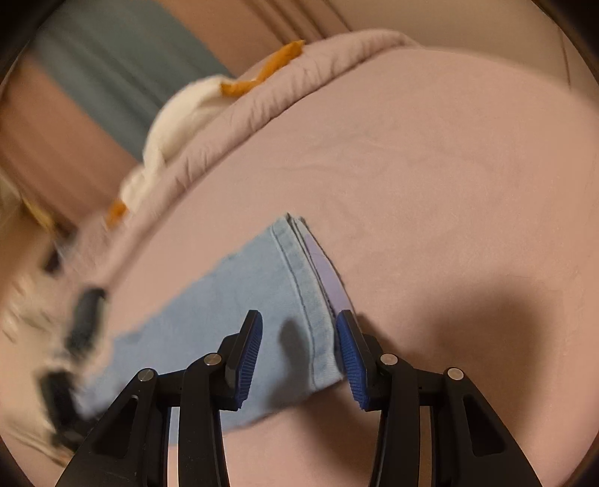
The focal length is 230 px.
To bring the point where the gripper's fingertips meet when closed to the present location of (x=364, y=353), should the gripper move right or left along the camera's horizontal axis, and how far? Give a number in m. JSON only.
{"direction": "right", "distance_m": 0.025}

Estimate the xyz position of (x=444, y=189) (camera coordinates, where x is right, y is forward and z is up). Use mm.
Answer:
(105, 137, 48)

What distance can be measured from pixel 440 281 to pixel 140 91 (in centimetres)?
156.1

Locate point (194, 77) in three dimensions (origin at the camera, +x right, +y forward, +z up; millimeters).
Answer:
(-584, 910, 1010)

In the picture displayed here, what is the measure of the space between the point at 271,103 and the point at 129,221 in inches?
21.11

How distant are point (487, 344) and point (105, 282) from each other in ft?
3.19

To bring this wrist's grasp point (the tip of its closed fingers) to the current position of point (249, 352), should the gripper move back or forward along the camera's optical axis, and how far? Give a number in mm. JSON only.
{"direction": "back", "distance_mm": 39}

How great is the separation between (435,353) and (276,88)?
56.9 centimetres

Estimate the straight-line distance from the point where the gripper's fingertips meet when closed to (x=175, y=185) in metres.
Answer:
0.56

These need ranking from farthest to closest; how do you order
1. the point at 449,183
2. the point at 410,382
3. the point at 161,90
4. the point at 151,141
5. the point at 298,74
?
the point at 161,90, the point at 151,141, the point at 298,74, the point at 449,183, the point at 410,382

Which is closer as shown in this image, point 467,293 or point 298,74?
point 467,293

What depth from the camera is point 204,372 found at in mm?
69

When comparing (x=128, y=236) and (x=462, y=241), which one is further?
(x=128, y=236)

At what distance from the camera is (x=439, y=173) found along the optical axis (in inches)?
5.67

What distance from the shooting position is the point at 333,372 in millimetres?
115

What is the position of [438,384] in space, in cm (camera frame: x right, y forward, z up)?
(5.2, 6.3, -4.7)

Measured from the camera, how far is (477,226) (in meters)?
0.11

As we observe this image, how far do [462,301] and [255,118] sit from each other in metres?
0.52

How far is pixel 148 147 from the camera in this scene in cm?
62.6

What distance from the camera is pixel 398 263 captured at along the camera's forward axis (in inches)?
5.30

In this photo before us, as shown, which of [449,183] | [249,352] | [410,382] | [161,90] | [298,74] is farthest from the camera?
[161,90]

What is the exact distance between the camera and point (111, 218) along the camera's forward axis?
0.74 m

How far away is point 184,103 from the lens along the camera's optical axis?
567mm

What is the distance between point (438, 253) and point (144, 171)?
86.7cm

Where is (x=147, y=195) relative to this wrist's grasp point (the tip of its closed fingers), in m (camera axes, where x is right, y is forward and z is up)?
(-0.443, 0.426, 0.214)

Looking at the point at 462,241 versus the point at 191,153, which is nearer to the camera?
the point at 462,241

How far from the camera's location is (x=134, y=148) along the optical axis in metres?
1.05
